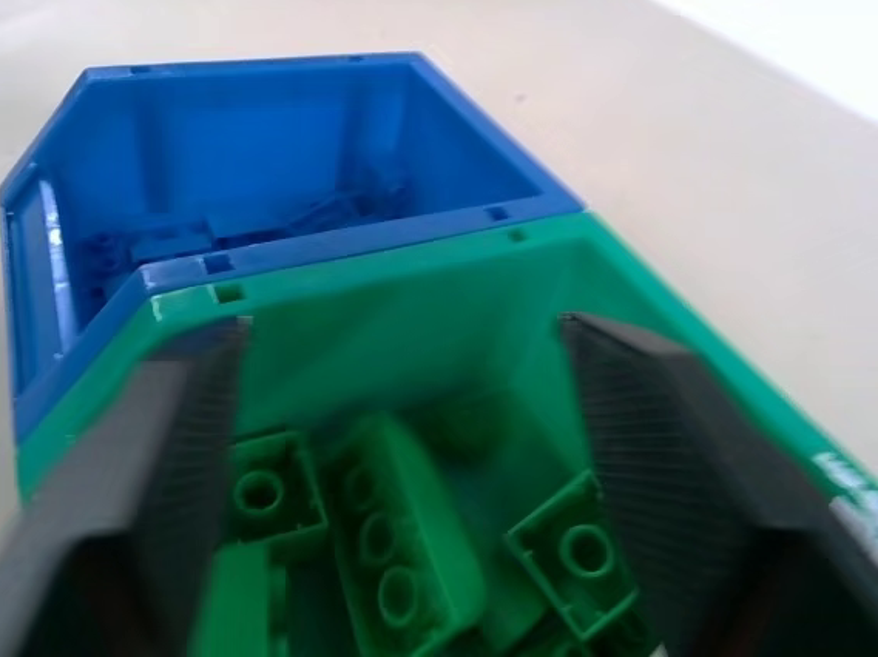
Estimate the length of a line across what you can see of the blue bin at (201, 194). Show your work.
Physical size ≈ 18.0 cm
Edge pixels: (5, 276), (455, 89)
Apparent size = √((455 - 5)² + (276 - 89)²) = 487 px
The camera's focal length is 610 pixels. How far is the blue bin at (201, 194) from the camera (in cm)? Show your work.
Distance from the camera = focal length · physical size / apparent size = 610 · 18.0 / 487 = 22.5 cm
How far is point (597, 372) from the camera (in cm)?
8.8
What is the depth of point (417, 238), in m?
0.17
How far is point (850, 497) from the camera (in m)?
0.14
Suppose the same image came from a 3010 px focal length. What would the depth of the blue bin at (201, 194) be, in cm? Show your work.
Distance from the camera = focal length · physical size / apparent size = 3010 · 18.0 / 487 = 111.3 cm
